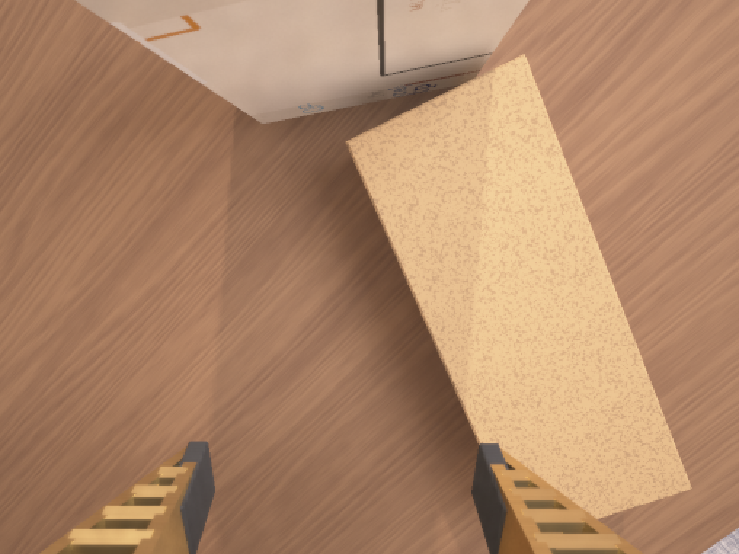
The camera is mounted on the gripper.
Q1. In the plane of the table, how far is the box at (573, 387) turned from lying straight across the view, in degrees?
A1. 66 degrees

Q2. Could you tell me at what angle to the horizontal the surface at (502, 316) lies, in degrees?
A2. 0 degrees

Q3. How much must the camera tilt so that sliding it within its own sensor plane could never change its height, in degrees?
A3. 9 degrees

